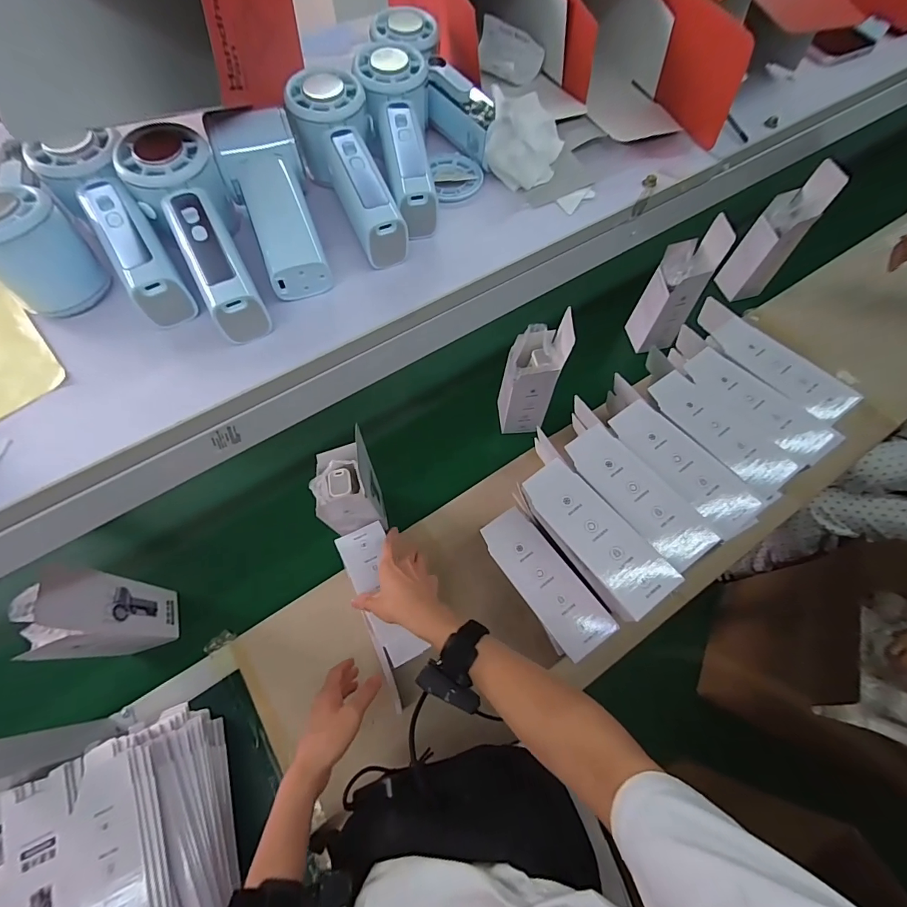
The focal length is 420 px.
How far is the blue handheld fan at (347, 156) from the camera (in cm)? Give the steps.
Edges: (313, 68), (378, 269)
Actual span ≈ 15.6 cm
Apparent span = sqrt((378 - 313)^2 + (269 - 68)^2) = 211 px
Distance = focal length * actual span / apparent span = 420 * 15.6 / 211 = 31.1 cm
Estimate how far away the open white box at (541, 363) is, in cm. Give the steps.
Edges: (568, 306), (517, 433)
Actual span ≈ 22.5 cm
Apparent span = sqrt((568 - 517)^2 + (433 - 306)^2) = 137 px
Distance = focal length * actual span / apparent span = 420 * 22.5 / 137 = 69.0 cm
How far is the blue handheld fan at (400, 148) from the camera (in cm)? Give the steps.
Edges: (369, 43), (430, 236)
Actual span ≈ 15.8 cm
Apparent span = sqrt((430 - 369)^2 + (236 - 43)^2) = 202 px
Distance = focal length * actual span / apparent span = 420 * 15.8 / 202 = 32.9 cm
